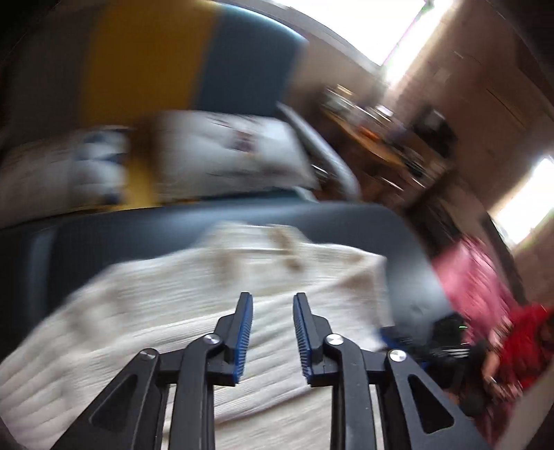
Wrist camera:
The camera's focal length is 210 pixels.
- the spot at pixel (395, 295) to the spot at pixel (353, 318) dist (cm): 17
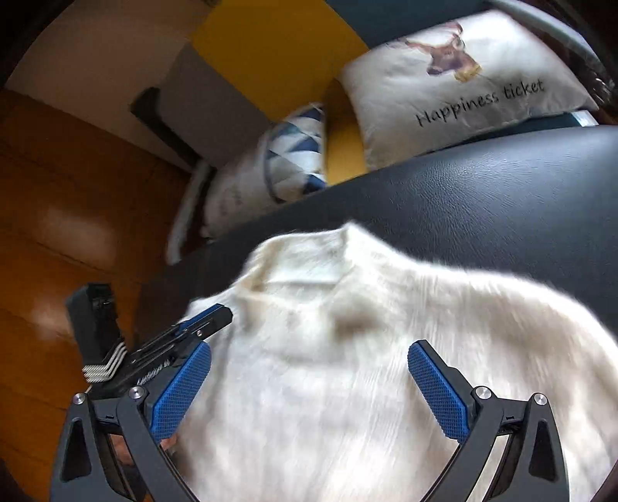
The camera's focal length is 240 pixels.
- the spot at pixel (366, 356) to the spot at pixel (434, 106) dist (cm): 41
